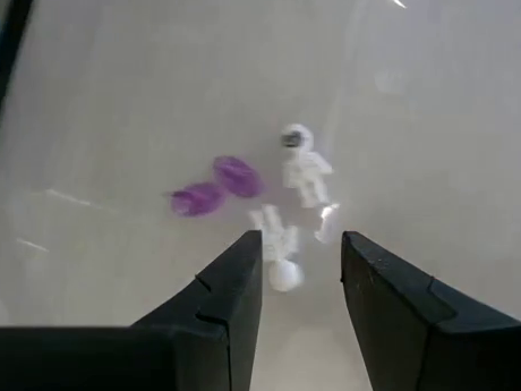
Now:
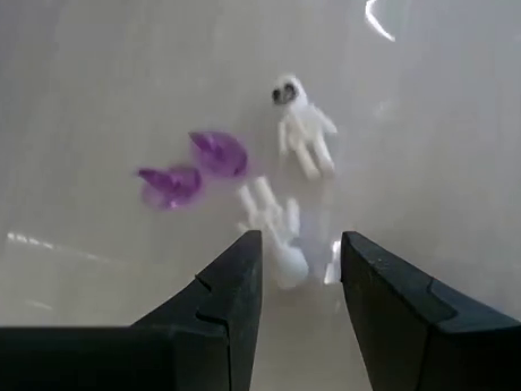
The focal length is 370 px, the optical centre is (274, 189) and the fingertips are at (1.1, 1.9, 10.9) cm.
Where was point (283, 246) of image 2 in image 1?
[284, 261]
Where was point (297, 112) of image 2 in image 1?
[301, 157]
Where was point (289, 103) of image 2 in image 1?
[295, 148]
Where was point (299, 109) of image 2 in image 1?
[303, 155]
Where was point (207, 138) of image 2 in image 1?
[227, 167]
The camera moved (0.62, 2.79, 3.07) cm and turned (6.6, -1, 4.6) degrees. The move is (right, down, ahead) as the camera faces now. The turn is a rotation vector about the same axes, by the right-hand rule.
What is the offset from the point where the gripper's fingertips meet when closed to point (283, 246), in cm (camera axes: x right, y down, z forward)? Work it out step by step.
Match in image 1: (284, 261)
Lens distortion: small
With the camera's turn undone = (284, 261) rotated by (-6.6, 1, -4.6) degrees = (299, 305)
Parallax in y = 305 − 246 = 59 px
Pixels from centre = 305 − 189 = 116 px
Depth = (focal length × move down − pixels from centre × move ahead) ÷ parallax = (370 × 2.79 − 116 × 3.07) ÷ 59 = (1032.3 − 356.12) ÷ 59 = 676.18 ÷ 59 = 11.5 cm
Right of the camera = (x − centre x) × depth ÷ focal length = (283 − 274) × 11.5 ÷ 370 = 0.3 cm
Down from the camera = (y − centre y) × depth ÷ focal length = (246 − 189) × 11.5 ÷ 370 = 1.8 cm
Offset = (right, down, depth) − fingertips = (0.3, 1.8, 11.5) − (1.1, 1.9, 10.9) = (-0.8, -0.1, 0.6) cm
Between the fingers? yes
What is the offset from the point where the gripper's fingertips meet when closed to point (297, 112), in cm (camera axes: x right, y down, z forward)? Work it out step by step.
Match in image 1: (301, 157)
Lens distortion: small
With the camera's turn undone = (301, 157) rotated by (-6.6, 1, -4.6) degrees = (306, 197)
Parallax in y = 197 − 112 = 85 px
Pixels from centre = 197 − 189 = 8 px
Depth = (focal length × move down − pixels from centre × move ahead) ÷ parallax = (370 × 2.79 − 8 × 3.07) ÷ 85 = (1032.3 − 24.56) ÷ 85 = 1007.74 ÷ 85 = 11.9 cm
Right of the camera = (x − centre x) × depth ÷ focal length = (297 − 274) × 11.9 ÷ 370 = 0.7 cm
Down from the camera = (y − centre y) × depth ÷ focal length = (112 − 189) × 11.9 ÷ 370 = -2.5 cm
Offset = (right, down, depth) − fingertips = (0.7, -2.5, 11.9) − (1.1, 1.9, 10.9) = (-0.4, -4.4, 1.0) cm
Between the fingers? no
